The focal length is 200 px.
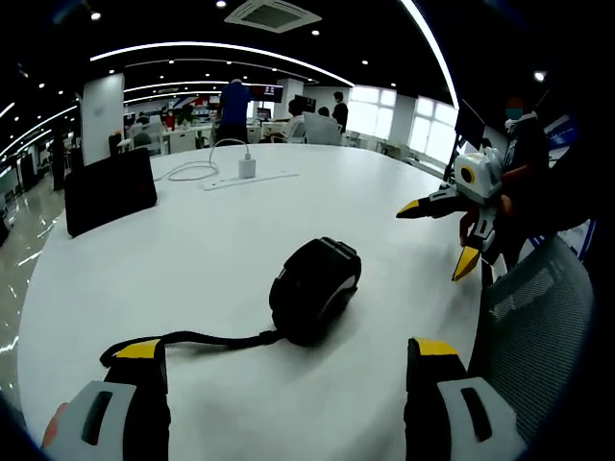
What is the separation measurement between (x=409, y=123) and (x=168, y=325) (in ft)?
20.24

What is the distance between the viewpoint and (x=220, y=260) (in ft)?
0.83

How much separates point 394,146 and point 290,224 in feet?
17.50

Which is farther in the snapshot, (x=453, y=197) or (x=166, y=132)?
(x=166, y=132)

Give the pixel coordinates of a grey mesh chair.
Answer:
[528,327]

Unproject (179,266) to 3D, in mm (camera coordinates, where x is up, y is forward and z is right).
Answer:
(-29, 232, -150)

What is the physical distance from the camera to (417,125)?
13.413ft

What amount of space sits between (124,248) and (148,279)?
0.10 metres

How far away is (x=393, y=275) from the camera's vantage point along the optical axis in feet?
0.89

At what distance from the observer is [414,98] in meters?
3.77

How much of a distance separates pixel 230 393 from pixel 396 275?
0.848 ft

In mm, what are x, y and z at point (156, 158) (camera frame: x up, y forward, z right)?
(393, 721, -641)

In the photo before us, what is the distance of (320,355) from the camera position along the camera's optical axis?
6.54 inches

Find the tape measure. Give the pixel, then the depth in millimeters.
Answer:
(315, 286), 147 millimeters

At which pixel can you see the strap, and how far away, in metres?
(208, 338), 0.148 metres

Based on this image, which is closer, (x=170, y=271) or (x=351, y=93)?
(x=170, y=271)

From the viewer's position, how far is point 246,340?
165mm

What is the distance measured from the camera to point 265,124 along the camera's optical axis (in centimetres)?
326.9

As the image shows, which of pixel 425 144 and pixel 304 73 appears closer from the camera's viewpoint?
pixel 425 144

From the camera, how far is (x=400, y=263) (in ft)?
0.97
